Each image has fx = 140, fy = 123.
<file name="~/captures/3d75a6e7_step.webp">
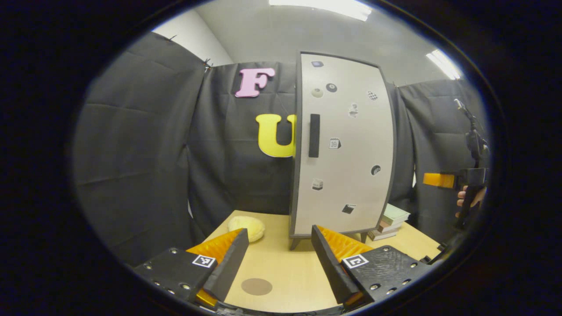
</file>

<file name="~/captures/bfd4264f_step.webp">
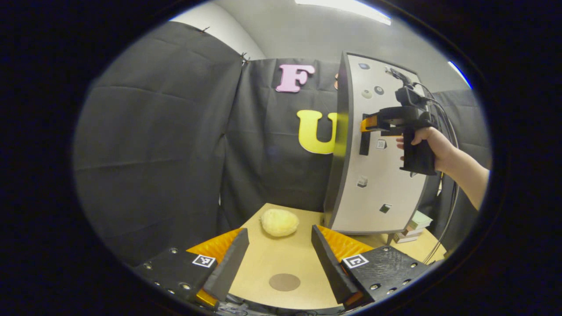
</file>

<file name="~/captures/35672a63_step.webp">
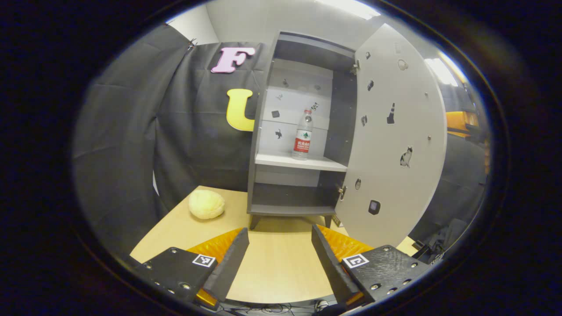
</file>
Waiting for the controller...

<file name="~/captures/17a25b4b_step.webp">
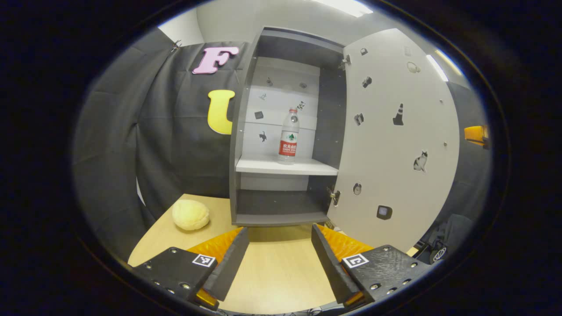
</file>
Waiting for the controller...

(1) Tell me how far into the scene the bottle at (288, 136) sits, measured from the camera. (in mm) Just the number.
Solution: 485
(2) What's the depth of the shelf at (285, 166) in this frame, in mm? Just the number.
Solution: 485
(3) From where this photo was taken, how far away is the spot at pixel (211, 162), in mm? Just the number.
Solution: 770
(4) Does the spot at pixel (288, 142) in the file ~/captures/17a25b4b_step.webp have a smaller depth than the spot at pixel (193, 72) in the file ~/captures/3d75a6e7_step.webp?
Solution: yes
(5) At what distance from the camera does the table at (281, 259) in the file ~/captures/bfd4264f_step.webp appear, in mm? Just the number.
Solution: 438
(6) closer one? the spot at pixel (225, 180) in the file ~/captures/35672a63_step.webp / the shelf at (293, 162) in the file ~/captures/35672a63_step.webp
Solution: shelf at (293, 162) in the file ~/captures/35672a63_step.webp
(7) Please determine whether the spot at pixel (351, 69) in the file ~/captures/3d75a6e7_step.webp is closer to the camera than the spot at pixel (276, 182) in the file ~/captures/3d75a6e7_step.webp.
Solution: yes
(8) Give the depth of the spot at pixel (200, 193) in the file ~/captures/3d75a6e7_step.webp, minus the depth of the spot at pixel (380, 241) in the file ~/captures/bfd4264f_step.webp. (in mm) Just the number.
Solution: 421
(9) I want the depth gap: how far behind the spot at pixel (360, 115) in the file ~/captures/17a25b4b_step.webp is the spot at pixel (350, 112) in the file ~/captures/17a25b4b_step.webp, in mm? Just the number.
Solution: 60
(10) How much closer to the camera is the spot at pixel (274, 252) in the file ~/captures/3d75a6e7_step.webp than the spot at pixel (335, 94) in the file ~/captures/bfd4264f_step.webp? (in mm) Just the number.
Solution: 383
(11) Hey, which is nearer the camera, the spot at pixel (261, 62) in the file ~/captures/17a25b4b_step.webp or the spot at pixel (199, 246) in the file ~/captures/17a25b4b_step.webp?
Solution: spot at pixel (199, 246) in the file ~/captures/17a25b4b_step.webp
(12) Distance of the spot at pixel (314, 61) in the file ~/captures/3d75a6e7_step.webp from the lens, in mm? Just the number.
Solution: 401
